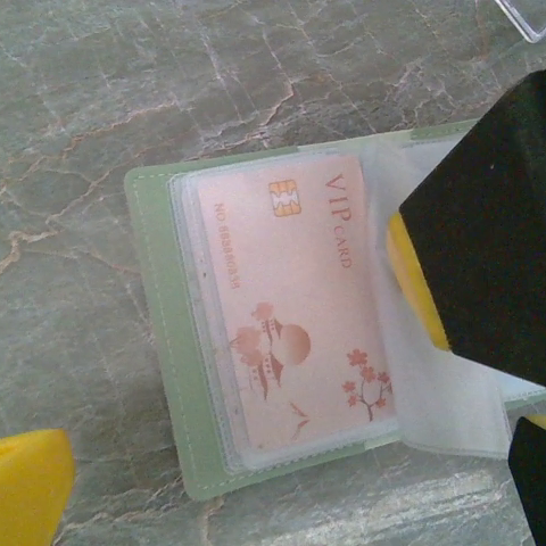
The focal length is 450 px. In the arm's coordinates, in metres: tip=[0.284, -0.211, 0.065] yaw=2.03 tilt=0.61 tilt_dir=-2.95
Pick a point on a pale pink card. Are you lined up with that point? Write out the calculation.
Pale pink card: pixel (290, 306)
Spot straight below the gripper: (264, 404)
Offset right in the picture ~ 0.008 m
Offset up in the picture ~ 0.030 m
Picture right, in the arm's axes = (cos(yaw), sin(yaw)) = (cos(2.03), sin(2.03)) = (-0.443, 0.896)
Picture up, in the arm's axes = (-sin(yaw), cos(yaw)) = (-0.896, -0.443)
Move = offset right * picture right + offset up * picture up = 0.008 * (-0.443, 0.896) + 0.030 * (-0.896, -0.443) = (-0.030, -0.006) m
Goal = tip + move = (0.284, -0.211) + (-0.030, -0.006) = (0.254, -0.217) m
Distance to move = sqrt((-0.030)**2 + (-0.006)**2) = 0.031 m
Lined up (within 0.02 m)? 0.031 >= 0.02, so no
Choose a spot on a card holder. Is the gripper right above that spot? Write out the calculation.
Card holder: pixel (159, 341)
Spot straight below the gripper: (264, 404)
Offset right in the picture ~ -0.033 m
Offset up in the picture ~ 0.020 m
Picture right, in the arm's axes = (cos(yaw), sin(yaw)) = (cos(2.03), sin(2.03)) = (-0.443, 0.896)
Picture up, in the arm's axes = (-sin(yaw), cos(yaw)) = (-0.896, -0.443)
Move = offset right * picture right + offset up * picture up = -0.033 * (-0.443, 0.896) + 0.020 * (-0.896, -0.443) = (-0.003, -0.038) m
Goal = tip + move = (0.284, -0.211) + (-0.003, -0.038) = (0.281, -0.249) m
Distance to move = sqrt((-0.003)**2 + (-0.038)**2) = 0.038 m
Lined up (within 0.02 m)? 0.038 >= 0.02, so no
